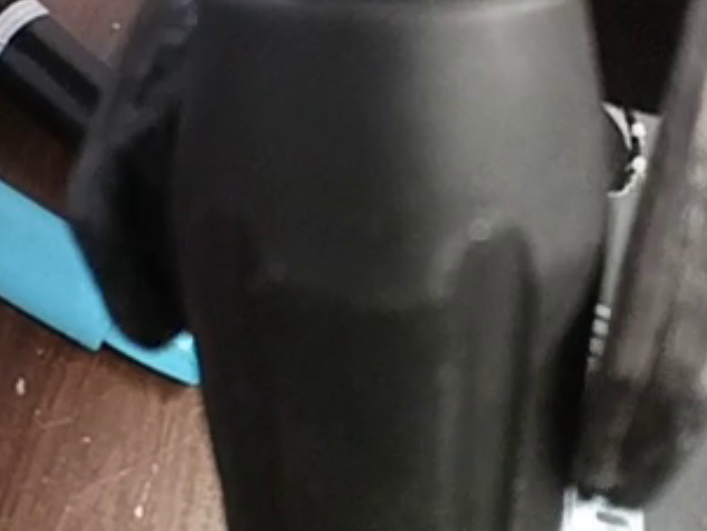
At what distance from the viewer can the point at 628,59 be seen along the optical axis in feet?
0.338

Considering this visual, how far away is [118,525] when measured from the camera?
232 millimetres

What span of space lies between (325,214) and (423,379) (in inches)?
0.44

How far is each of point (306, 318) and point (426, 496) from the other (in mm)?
15

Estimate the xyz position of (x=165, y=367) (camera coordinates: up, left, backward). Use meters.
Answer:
(-0.034, 0.062, -0.254)

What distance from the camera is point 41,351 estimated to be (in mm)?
249

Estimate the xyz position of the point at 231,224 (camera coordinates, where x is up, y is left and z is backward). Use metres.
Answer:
(0.002, 0.007, -0.043)

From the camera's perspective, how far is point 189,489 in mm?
248

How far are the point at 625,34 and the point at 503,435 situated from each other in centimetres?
7.2

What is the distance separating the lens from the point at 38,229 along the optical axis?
240 millimetres

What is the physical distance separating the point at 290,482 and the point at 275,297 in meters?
0.015

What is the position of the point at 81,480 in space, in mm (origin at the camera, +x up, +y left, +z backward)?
(-68, 85, -234)

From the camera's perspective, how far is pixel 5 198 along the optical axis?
0.239 m

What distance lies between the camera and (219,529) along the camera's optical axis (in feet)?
0.802

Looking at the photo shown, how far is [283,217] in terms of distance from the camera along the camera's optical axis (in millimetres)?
41

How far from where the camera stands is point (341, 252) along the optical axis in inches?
1.60
